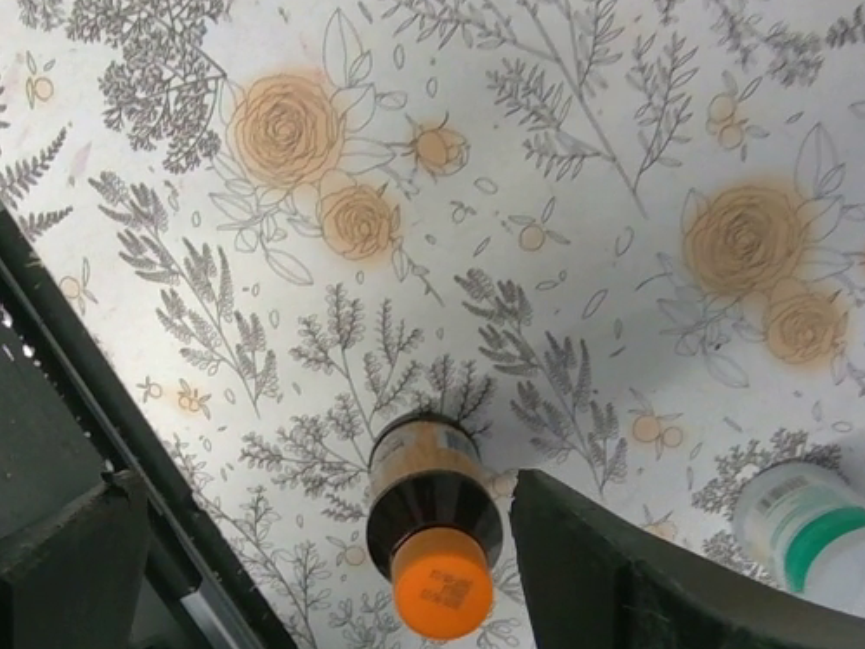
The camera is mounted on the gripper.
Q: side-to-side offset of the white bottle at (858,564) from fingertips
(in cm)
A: Right: 16.7 cm.
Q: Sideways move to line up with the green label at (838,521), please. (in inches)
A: Right: 6.8 in.
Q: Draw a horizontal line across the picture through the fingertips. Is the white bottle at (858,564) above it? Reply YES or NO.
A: NO.
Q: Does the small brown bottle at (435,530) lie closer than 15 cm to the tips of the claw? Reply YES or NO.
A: YES.
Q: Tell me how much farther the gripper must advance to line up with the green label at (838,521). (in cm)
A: 4.6 cm.
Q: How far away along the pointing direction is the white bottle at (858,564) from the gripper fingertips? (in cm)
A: 2.7 cm.
